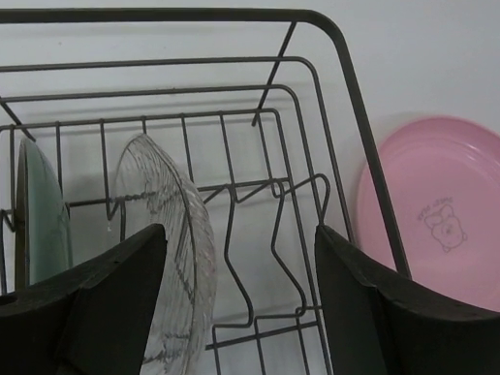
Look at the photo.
Moving the pink plate near (474, 211) toward the dish rack near (280, 129): is that a move to the left or to the right in this view?
Answer: left
To land on the pink plate near (474, 211), should the dish rack near (280, 129) move up or down on screen?
Answer: down
